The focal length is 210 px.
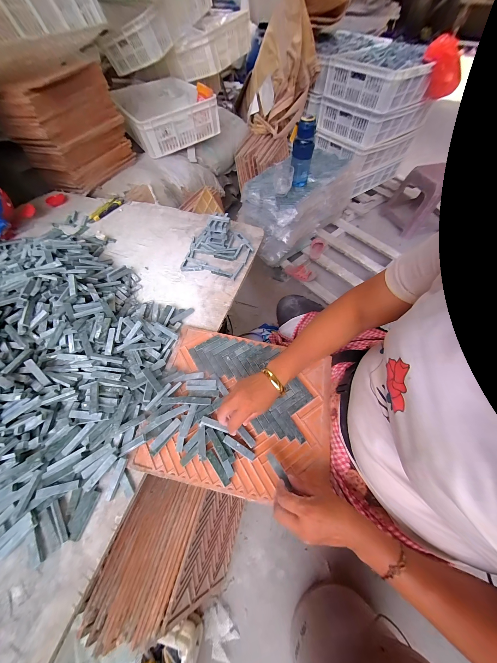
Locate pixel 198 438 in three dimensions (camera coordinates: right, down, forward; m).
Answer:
(-0.090, 0.196, 0.391)

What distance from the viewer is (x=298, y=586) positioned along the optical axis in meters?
0.595

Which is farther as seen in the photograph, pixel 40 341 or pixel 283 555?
pixel 283 555

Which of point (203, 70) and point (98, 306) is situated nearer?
point (98, 306)

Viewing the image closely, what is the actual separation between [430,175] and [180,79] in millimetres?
1441

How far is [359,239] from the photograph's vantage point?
1229 mm

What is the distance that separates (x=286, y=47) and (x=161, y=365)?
5.109 ft

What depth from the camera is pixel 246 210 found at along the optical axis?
0.981 metres

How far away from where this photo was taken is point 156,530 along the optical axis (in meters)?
0.454

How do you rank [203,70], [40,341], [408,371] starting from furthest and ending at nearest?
1. [203,70]
2. [40,341]
3. [408,371]

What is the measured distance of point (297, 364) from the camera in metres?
0.374

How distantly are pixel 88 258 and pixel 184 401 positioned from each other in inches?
17.36

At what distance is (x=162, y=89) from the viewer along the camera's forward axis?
116.9 cm

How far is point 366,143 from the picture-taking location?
109.6 centimetres

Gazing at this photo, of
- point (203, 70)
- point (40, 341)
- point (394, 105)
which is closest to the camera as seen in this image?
point (40, 341)

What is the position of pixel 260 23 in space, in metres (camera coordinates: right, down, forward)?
(0.073, -1.892, 1.321)

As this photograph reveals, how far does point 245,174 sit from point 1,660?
5.452ft

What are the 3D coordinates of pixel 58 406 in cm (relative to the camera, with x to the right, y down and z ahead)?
(-37.0, 14.6, 41.7)

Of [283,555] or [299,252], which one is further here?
[299,252]

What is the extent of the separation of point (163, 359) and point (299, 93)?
1.543 metres

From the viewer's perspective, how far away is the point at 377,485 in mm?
303

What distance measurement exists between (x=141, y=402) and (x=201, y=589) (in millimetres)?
456

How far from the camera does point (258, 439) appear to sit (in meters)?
0.406
